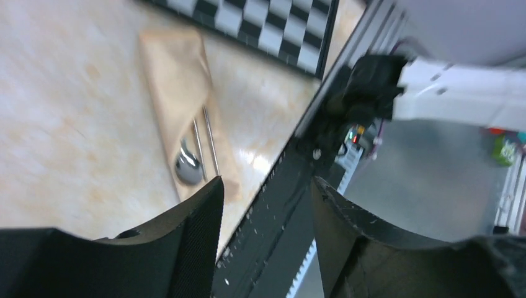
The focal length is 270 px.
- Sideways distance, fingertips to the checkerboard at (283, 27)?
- 26 millimeters right
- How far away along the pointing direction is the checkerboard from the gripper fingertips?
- about 359 millimeters
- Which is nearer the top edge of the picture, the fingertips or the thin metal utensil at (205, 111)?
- the thin metal utensil at (205, 111)
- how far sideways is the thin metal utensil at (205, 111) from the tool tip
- 91 millimeters left
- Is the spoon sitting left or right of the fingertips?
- left
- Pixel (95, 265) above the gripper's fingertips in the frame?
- no
